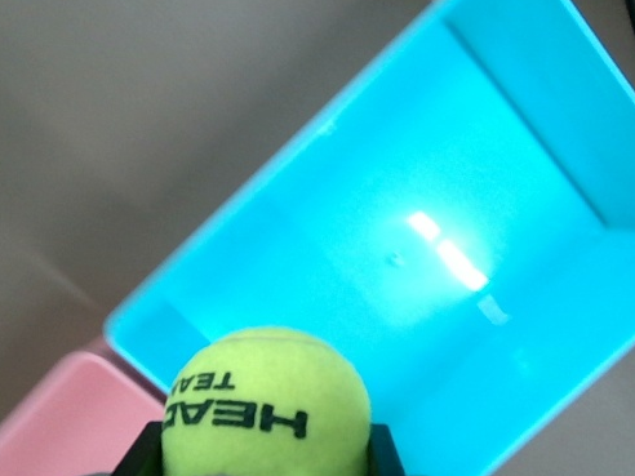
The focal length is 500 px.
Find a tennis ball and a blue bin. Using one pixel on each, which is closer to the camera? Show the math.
Tennis ball: pixel (267, 419), depth ~ 12.8 cm
Blue bin: pixel (485, 219), depth ~ 39.8 cm
Depths: 12.8 < 39.8
Answer: tennis ball
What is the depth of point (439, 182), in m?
0.389
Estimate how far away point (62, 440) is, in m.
0.371
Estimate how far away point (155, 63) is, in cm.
34.9
